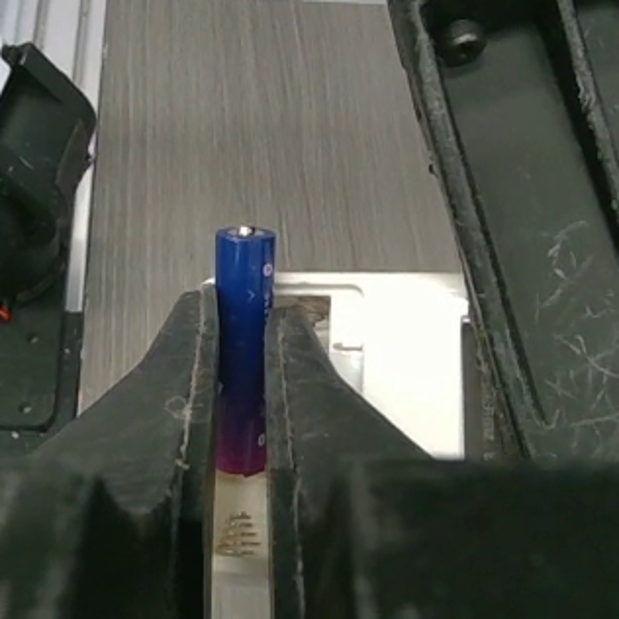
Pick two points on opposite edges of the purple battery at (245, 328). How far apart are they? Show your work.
Actual size ≈ 3.8 cm
Endpoints: (245, 228), (245, 475)
Size in the image = 475 - 228 = 247 px
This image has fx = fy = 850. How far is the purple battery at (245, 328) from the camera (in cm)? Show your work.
Distance from the camera = focal length · actual size / size in the image = 850 · 3.8 / 247 = 13.1 cm
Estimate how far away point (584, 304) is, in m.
0.125
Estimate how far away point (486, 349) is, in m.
0.131
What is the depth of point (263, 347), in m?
0.132
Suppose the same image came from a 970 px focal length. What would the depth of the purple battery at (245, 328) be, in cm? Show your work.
Distance from the camera = focal length · actual size / size in the image = 970 · 3.8 / 247 = 14.9 cm
